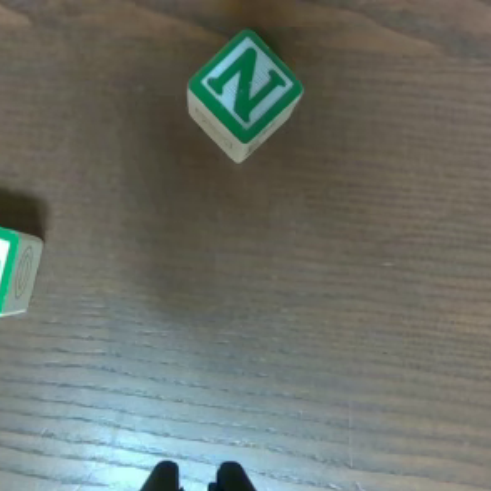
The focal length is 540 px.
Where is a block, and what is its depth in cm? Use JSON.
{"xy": [246, 91], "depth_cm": 18.2}
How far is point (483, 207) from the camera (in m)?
0.21
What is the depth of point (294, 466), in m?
0.22
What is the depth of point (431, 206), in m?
0.21
